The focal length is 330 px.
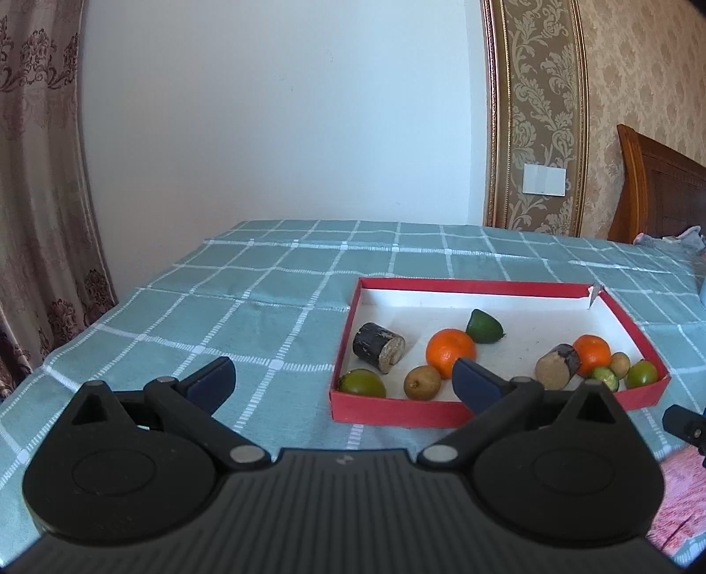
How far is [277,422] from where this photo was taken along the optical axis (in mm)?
227

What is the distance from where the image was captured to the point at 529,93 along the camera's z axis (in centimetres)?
70.6

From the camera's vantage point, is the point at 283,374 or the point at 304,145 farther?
the point at 304,145

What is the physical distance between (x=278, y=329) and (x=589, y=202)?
1.139 metres

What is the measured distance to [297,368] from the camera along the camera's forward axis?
0.941ft

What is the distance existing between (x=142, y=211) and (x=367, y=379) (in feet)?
2.999

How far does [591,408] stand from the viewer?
74mm

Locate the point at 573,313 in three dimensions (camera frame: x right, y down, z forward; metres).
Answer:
(0.282, 0.041, 0.333)

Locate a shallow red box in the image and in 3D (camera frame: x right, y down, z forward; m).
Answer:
(396, 411), at (0.035, 0.088, 0.208)

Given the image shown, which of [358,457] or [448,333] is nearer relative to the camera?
[358,457]

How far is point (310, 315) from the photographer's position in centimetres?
36.6

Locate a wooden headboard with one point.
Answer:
(662, 194)

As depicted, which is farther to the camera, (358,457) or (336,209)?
(336,209)

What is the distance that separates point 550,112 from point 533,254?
1.807 feet

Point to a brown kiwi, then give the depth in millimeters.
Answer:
(422, 383), 232 millimeters

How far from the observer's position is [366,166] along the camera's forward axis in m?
0.855

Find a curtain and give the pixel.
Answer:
[39, 199]

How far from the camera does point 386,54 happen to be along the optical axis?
729mm

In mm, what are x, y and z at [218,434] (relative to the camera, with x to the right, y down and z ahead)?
(-29, 36, 67)

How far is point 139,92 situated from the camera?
2.278 ft

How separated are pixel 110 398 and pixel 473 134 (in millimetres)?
977
